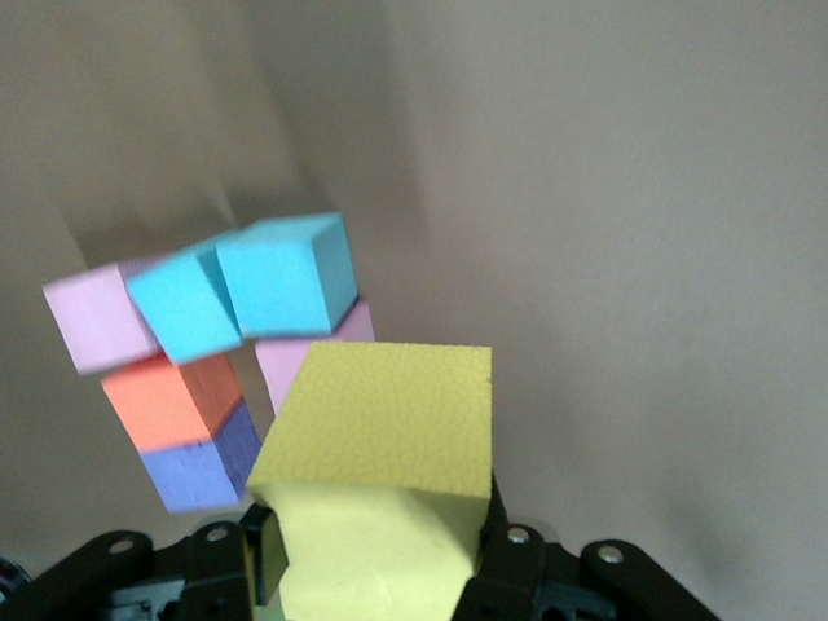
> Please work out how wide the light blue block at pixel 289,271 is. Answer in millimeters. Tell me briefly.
Around 78 millimeters, I'd say.
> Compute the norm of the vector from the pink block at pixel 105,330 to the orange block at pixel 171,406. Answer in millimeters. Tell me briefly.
About 67 millimeters.
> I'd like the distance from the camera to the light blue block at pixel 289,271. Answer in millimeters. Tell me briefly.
Roughly 292 millimeters.
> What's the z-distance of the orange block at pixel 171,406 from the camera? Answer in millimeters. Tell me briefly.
Depth: 349 millimeters.
